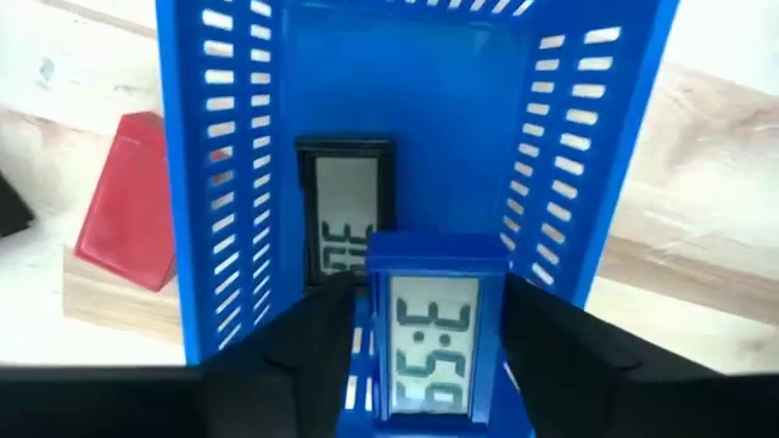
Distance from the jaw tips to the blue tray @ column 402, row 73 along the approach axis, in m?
About 0.058 m
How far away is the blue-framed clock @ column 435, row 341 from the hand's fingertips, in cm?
About 1.7 cm
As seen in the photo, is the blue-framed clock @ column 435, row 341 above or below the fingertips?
Below
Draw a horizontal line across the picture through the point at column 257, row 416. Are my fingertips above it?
Yes
